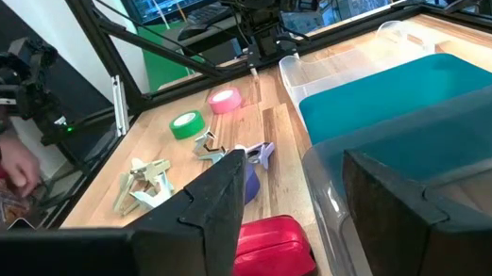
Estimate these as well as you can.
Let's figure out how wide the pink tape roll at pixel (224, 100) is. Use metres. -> 0.059
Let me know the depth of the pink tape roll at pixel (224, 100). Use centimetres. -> 59.4
